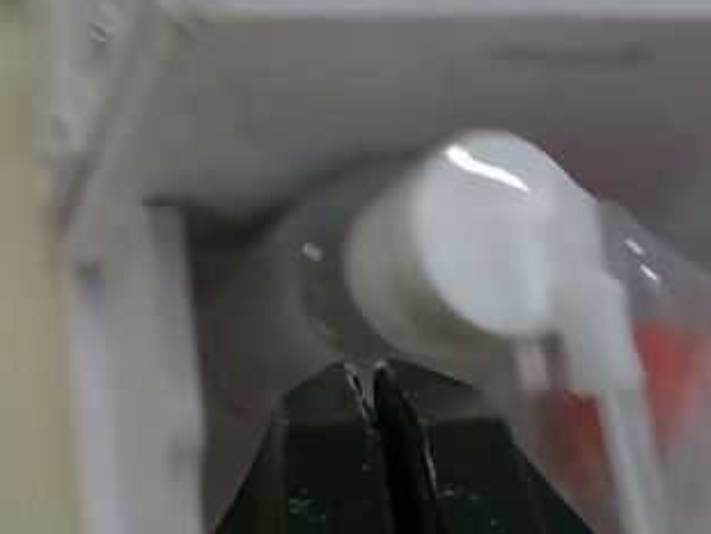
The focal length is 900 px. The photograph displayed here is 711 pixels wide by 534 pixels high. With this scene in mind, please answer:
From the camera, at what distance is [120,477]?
0.570ft

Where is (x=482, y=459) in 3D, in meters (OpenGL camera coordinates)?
(0.010, -0.015, -0.071)

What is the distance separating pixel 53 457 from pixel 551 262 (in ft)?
0.406

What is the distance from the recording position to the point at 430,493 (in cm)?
6.7

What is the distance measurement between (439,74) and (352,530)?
0.059 m

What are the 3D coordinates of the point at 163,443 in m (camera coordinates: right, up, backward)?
(-0.030, -0.027, -0.137)

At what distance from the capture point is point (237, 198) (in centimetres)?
14.0

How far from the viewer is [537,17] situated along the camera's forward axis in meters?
0.097

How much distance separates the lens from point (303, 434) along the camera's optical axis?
74 millimetres

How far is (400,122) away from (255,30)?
32 millimetres

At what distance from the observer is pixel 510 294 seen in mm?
101

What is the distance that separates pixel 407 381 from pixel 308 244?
0.039 meters

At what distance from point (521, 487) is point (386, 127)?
0.060m

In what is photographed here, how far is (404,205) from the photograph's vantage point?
0.342 ft

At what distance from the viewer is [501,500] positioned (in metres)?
0.067

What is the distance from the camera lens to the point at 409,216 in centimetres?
10.3

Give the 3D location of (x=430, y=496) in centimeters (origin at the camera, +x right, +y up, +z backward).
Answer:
(0.5, -1.7, -6.7)
